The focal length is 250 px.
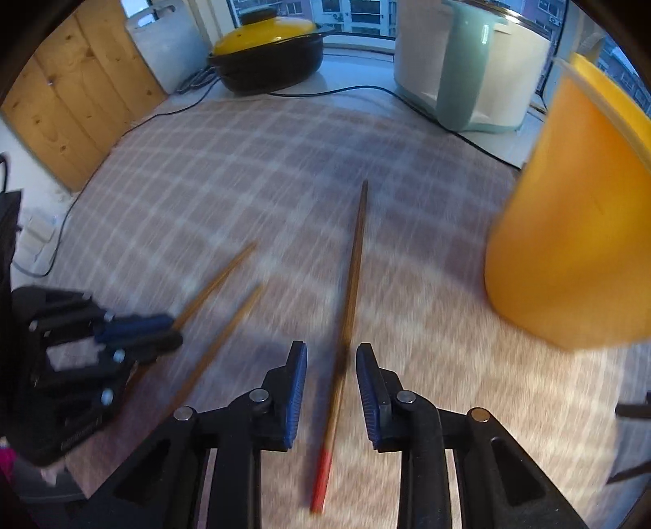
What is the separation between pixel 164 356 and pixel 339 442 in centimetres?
12.9

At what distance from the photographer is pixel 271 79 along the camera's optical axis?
0.231 meters

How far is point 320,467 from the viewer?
0.367 feet

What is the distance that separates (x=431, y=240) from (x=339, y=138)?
0.123m

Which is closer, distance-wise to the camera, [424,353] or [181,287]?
[424,353]

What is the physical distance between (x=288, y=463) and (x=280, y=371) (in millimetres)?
72

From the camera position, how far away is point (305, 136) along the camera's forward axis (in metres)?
0.202

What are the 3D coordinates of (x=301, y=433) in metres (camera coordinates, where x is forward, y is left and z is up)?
(0.122, 0.014, -0.084)

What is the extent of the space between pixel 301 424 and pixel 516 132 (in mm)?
368

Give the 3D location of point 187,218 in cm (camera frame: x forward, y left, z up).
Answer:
(18.3, 11.8, 5.5)

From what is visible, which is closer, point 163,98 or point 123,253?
point 123,253

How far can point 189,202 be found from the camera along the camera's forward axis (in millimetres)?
189

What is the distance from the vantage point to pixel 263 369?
13.7 centimetres

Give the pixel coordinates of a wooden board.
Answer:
(78, 94)

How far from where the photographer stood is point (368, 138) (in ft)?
0.637

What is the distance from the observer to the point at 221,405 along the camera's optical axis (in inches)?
5.15

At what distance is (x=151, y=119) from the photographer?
0.286 meters

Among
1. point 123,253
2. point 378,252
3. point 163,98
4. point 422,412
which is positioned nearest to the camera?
point 422,412
